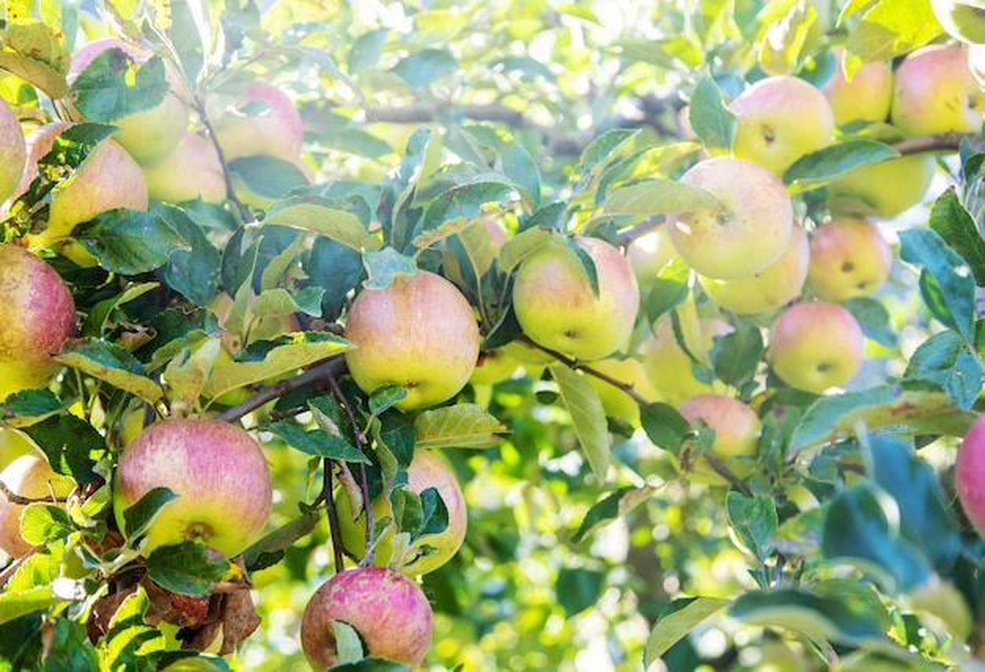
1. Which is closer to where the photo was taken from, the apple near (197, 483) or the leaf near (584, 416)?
the apple
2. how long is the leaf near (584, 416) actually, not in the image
0.070 metres
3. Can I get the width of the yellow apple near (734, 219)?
0.070 metres
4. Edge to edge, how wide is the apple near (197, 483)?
0.073 metres
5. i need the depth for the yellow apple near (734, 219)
0.901 metres
